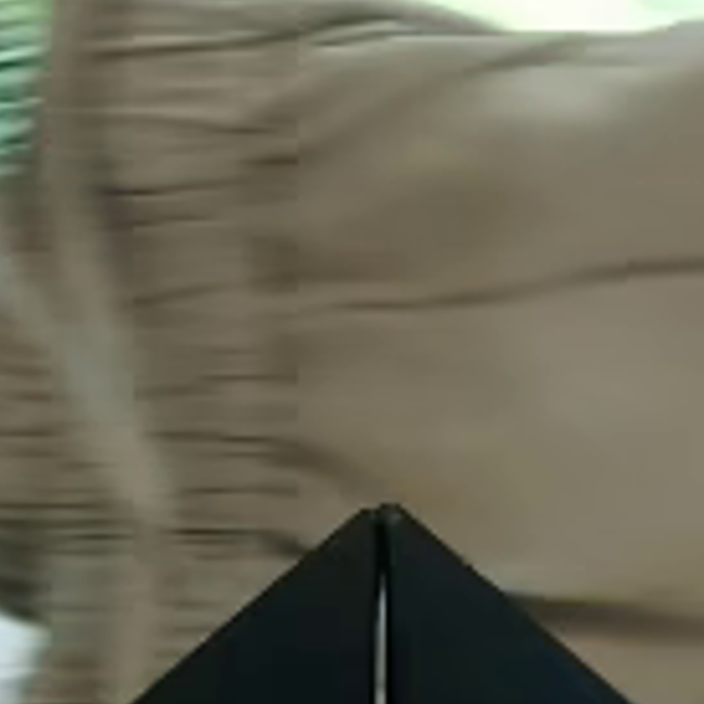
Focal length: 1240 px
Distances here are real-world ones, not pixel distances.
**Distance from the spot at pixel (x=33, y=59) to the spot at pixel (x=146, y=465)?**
~10.9 cm

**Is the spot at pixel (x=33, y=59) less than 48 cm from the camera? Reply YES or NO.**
YES

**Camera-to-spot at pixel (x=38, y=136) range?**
~31.9 cm

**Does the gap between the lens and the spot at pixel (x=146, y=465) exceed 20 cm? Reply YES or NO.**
YES

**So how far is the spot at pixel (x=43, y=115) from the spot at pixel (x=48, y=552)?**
~11.4 cm

